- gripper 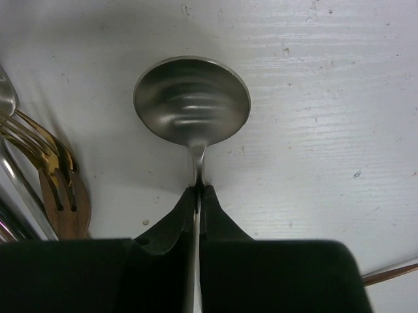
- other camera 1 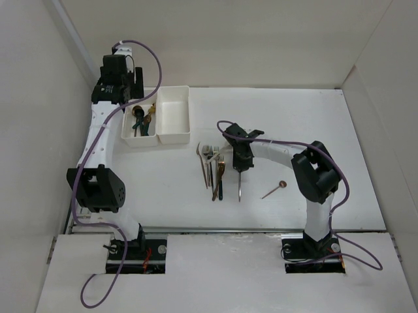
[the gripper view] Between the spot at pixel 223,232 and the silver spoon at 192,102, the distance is 2.3 inches.
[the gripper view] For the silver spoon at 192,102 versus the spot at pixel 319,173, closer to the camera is the silver spoon at 192,102.
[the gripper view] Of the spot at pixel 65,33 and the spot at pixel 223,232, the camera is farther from the spot at pixel 65,33.
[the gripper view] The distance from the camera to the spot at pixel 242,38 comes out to 4.2 inches.
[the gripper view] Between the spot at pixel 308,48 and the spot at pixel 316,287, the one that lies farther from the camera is the spot at pixel 308,48.
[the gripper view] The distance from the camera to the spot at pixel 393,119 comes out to 5.0 inches.
